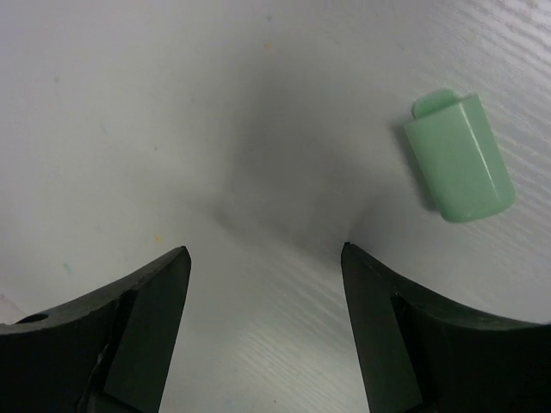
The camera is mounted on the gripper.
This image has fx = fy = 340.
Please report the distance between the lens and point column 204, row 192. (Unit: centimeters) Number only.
17.0
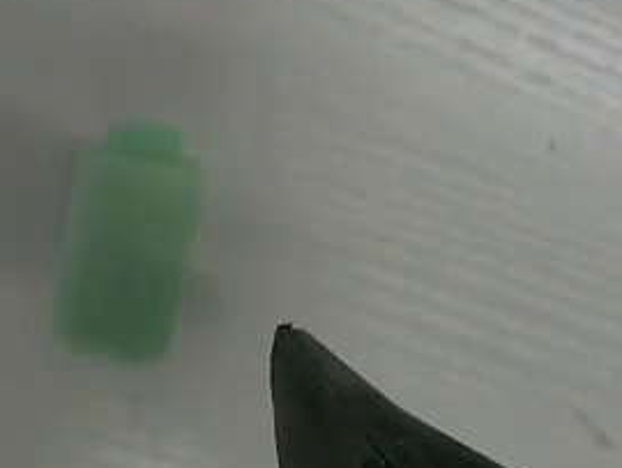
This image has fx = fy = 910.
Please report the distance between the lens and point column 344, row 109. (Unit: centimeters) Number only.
18.3
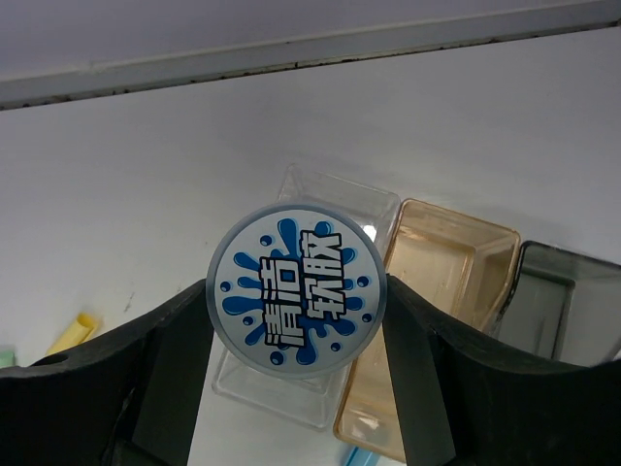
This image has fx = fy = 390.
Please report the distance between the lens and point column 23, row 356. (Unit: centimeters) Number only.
31.5
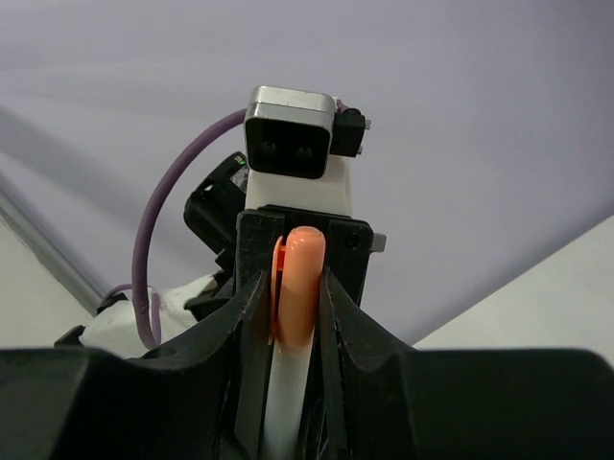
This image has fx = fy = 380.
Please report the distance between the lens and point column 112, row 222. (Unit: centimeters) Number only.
64.4
